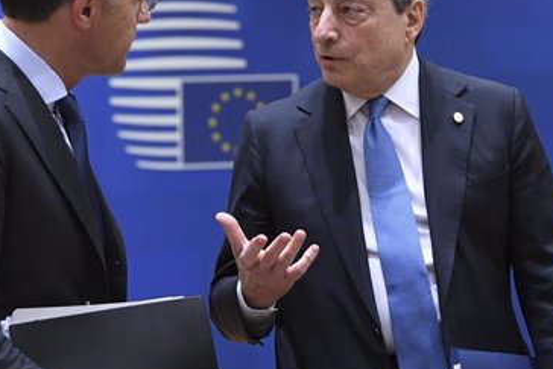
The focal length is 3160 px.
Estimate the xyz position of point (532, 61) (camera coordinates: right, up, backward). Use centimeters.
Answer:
(106, 51, -1307)

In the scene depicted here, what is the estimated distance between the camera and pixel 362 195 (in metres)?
6.54

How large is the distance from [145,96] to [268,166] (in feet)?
18.3

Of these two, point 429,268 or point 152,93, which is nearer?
point 429,268

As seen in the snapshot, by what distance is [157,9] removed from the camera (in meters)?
12.2

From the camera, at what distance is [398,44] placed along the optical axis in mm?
6602

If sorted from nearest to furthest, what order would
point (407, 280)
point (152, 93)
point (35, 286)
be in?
point (35, 286) → point (407, 280) → point (152, 93)

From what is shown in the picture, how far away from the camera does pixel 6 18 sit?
18.3 ft

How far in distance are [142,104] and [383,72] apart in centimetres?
571

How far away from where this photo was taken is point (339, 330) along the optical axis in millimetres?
6448

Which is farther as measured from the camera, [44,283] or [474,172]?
[474,172]

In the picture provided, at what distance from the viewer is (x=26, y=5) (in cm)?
545

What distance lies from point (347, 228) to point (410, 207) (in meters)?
0.14

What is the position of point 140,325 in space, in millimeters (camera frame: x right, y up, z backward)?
(-230, -239, -5352)

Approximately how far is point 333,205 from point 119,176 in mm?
5742

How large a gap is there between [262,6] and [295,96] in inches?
224

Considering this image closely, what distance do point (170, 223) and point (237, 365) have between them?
65cm

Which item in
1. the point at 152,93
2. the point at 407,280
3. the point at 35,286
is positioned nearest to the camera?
the point at 35,286

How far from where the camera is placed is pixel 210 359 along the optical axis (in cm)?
550

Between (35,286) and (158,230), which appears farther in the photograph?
(158,230)

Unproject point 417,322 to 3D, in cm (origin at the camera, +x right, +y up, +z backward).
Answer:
(28, -28, -636)

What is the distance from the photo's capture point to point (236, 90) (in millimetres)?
12412

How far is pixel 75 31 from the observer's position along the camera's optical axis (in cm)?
549
